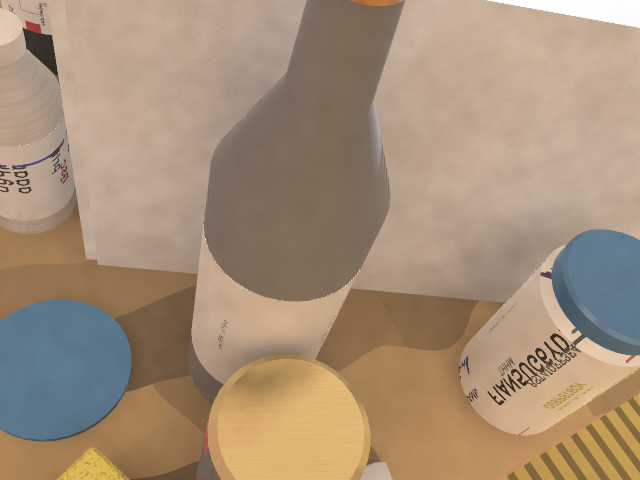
1. Could you estimate how far the jar at <559, 336> is from the camera? Round it.
Approximately 34 cm.
2. I need the actual distance from the surface at <185, 29> to the coaster at <60, 369>, not the on-screen one. Round it.
About 22 cm, straight-line.
3. Depth estimate for the coaster at <60, 369>, please. Round it.
Roughly 39 cm.
4. From the camera, how far is the surface at <431, 348>? Round it.
The depth is 46 cm.
5. Measure how far the jar at <559, 336> and the surface at <431, 348> are from each other. Round it.
Best guess: 13 cm.
6. Camera-to-surface at <53, 142> range? Round it.
That's 39 cm.
